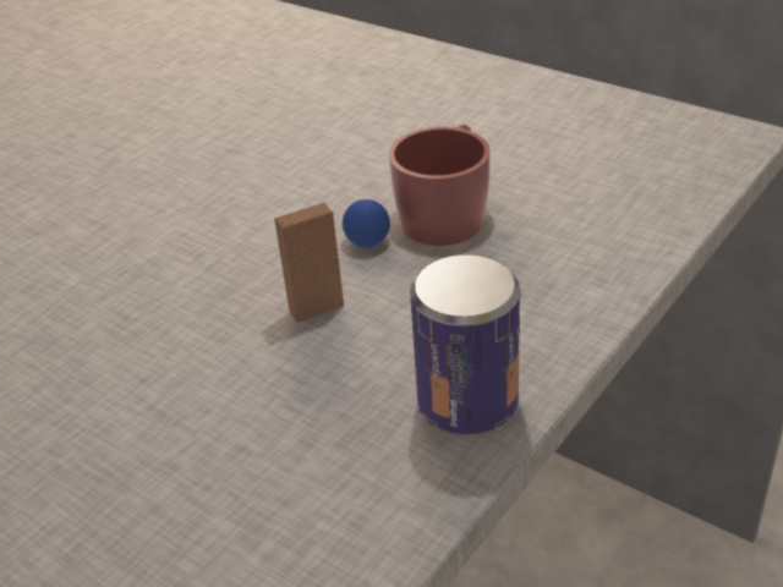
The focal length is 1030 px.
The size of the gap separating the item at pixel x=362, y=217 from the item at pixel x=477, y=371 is 164mm.
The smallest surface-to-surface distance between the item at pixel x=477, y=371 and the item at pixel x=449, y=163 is 155mm.
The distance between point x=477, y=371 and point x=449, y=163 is 311mm.
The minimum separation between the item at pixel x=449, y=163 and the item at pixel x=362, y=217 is 10mm.
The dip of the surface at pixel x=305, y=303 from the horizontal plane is 90°.
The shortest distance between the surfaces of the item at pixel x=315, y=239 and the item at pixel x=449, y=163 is 94mm.
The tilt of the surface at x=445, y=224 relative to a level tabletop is 83°.
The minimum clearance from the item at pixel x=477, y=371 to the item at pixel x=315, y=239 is 116mm.
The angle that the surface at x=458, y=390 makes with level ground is 90°.
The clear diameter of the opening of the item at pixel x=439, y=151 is 79mm.
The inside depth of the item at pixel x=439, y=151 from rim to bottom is 70mm.
